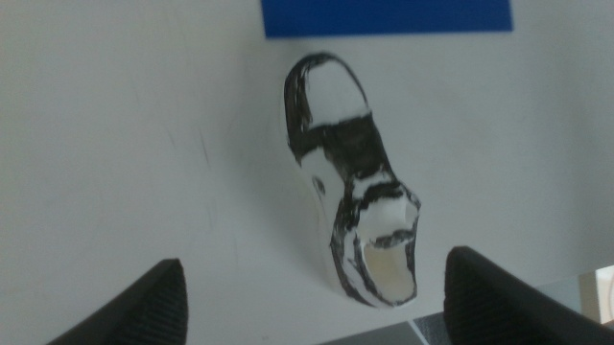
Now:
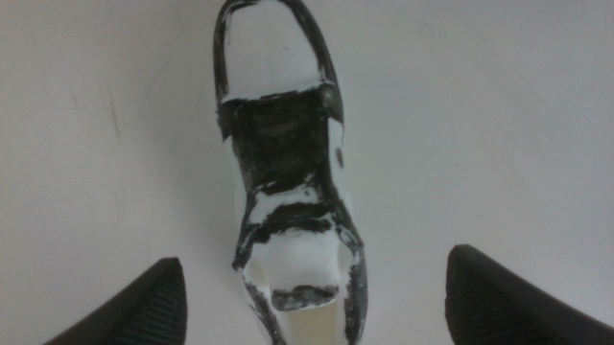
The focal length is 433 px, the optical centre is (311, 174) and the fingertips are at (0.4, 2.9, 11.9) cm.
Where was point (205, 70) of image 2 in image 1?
[270, 112]
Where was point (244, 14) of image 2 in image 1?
[316, 71]
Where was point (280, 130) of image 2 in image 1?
[356, 141]
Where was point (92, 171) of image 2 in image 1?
[189, 191]
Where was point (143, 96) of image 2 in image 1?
[225, 132]
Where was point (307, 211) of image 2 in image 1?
[387, 186]
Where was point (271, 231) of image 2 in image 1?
[368, 201]
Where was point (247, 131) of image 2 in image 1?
[335, 144]
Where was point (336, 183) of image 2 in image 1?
[393, 170]
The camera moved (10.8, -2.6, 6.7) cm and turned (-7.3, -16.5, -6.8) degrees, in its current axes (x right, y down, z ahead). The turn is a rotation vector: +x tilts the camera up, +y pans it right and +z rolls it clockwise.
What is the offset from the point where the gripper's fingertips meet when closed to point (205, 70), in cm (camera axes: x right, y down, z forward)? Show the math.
Match in image 1: (270, 112)
Lens distortion: small
Corrected for the turn = (270, 112) rotated by (7.3, 16.5, 6.8) degrees = (408, 55)
Parallax in x = 408 - 205 = 203 px
Pixels from centre = 408 - 311 = 97 px
Depth = (focal length * move right - pixels from centre * move ahead) / parallax = (433 * 10.8 - 97 * 6.7) / 203 = (4676.4 - 649.9) / 203 = 4026.5 / 203 = 19.8 cm
Right of the camera = (x - centre x) * depth / focal length = (205 - 311) * 19.8 / 433 = -4.8 cm
Down from the camera = (y - centre y) * depth / focal length = (70 - 174) * 19.8 / 433 = -4.8 cm
Offset = (right, down, depth) - fingertips = (-4.8, -4.8, 19.8) - (0.4, 2.9, 11.9) = (-5.2, -7.7, 7.9) cm
Would the fingertips close on that exact spot? no
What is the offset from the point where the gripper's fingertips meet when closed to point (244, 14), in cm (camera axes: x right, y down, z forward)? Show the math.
Match in image 1: (316, 71)
Lens distortion: small
Corrected for the turn = (316, 71) rotated by (7.3, 16.5, 6.8) degrees = (465, 13)
Parallax in x = 465 - 244 = 221 px
Pixels from centre = 465 - 311 = 154 px
Depth = (focal length * move right - pixels from centre * move ahead) / parallax = (433 * 10.8 - 154 * 6.7) / 221 = (4676.4 - 1031.8) / 221 = 3644.6 / 221 = 16.5 cm
Right of the camera = (x - centre x) * depth / focal length = (244 - 311) * 16.5 / 433 = -2.6 cm
Down from the camera = (y - centre y) * depth / focal length = (14 - 174) * 16.5 / 433 = -6.1 cm
Offset = (right, down, depth) - fingertips = (-2.6, -6.1, 16.5) - (0.4, 2.9, 11.9) = (-3.0, -9.0, 4.6) cm
Would the fingertips close on that exact spot? no
